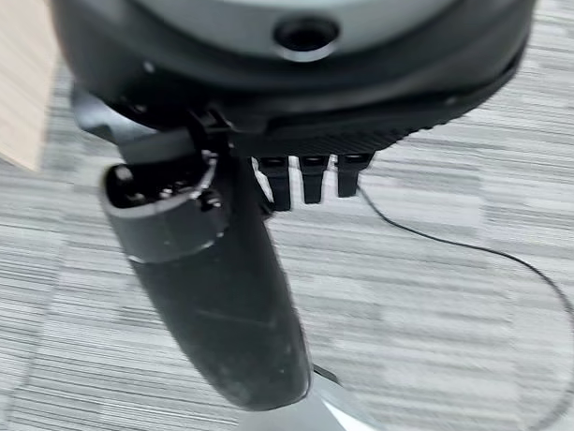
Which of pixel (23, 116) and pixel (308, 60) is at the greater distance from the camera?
Pixel (23, 116)
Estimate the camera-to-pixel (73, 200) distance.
Approx. 80.6cm
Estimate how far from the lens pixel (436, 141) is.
Approx. 84.9cm
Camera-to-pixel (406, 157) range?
Approx. 83.3cm
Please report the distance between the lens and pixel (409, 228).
Approx. 77.2cm
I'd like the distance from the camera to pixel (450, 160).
Approx. 83.0cm
